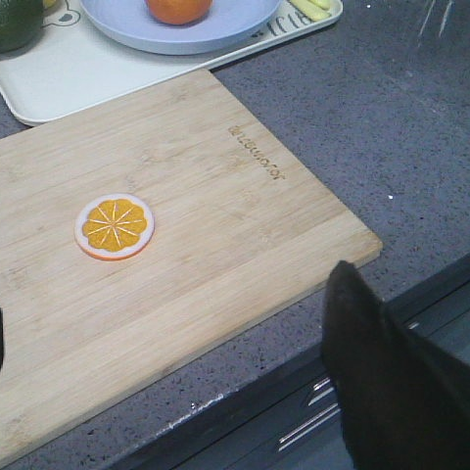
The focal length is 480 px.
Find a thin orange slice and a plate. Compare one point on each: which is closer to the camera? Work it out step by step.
Thin orange slice: at (116, 222), depth ≈ 34.8 cm
Plate: at (126, 20), depth ≈ 54.5 cm
Comparison: 34.8 < 54.5
Closer to the camera: thin orange slice
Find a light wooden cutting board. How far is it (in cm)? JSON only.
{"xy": [253, 234], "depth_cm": 34.4}
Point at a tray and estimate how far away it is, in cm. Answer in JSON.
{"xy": [73, 69], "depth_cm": 49.0}
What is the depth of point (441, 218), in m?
0.36
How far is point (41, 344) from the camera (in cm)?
29.6
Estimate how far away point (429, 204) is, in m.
0.37
